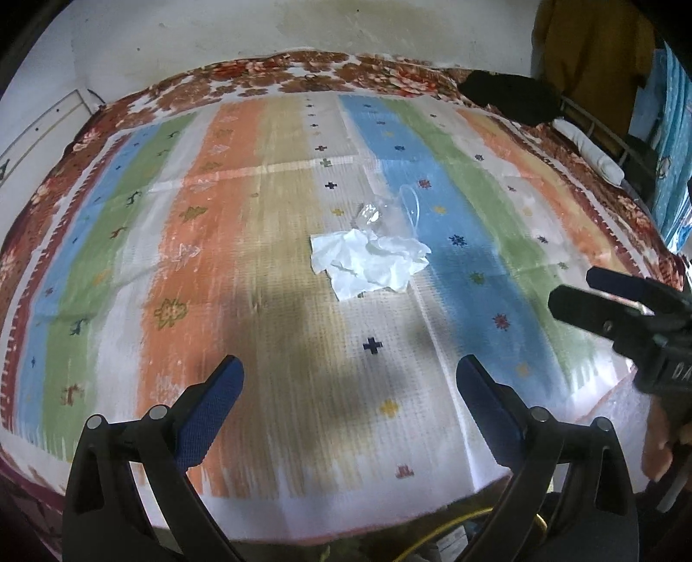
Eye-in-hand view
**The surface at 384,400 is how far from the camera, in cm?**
19.9 cm.

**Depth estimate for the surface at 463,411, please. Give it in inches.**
7.6 in.

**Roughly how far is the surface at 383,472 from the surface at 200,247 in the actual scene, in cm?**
29.7 cm.

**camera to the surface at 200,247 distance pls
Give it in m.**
0.275 m.

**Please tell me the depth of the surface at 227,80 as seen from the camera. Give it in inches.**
25.3 in.

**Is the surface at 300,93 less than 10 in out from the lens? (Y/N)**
N.

